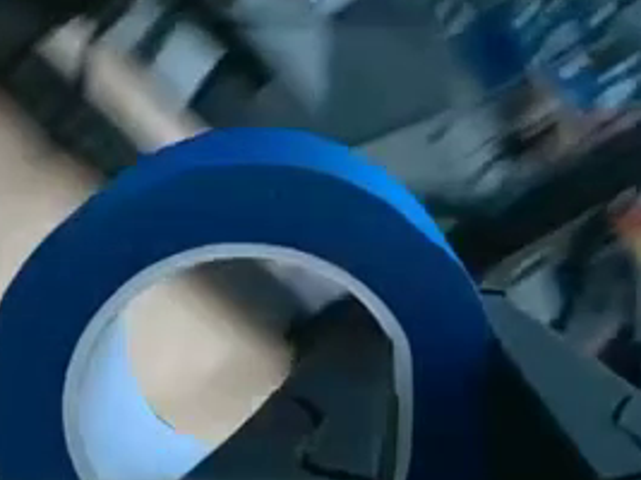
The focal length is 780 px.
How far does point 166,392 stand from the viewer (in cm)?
53.8

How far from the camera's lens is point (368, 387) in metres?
0.08

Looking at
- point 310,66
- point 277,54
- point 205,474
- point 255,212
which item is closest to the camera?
point 205,474

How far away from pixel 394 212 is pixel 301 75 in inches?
33.24

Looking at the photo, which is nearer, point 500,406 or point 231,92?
point 500,406

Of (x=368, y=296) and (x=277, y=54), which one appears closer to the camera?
(x=368, y=296)

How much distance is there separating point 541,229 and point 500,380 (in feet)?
1.80

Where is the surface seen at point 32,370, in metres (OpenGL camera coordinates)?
(-0.032, -0.014, -0.089)

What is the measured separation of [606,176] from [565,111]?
4.03m

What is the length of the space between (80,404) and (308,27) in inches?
39.10

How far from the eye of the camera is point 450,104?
1263 millimetres

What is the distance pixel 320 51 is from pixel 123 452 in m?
0.96

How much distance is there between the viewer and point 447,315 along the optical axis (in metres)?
0.09

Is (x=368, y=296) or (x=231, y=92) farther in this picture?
(x=231, y=92)

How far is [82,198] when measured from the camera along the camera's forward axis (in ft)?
1.85

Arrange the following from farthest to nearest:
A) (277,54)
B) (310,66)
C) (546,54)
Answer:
(546,54), (310,66), (277,54)

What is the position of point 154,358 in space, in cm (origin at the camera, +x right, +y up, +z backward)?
(-11.3, -8.0, -54.5)

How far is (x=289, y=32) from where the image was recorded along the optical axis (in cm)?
95.2

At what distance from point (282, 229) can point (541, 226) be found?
55.4 cm

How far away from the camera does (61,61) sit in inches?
22.75

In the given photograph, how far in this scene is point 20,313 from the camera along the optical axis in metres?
0.09

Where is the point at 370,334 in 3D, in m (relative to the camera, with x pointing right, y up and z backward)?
(0.006, -0.011, -0.090)

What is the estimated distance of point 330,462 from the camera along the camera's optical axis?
0.06 meters
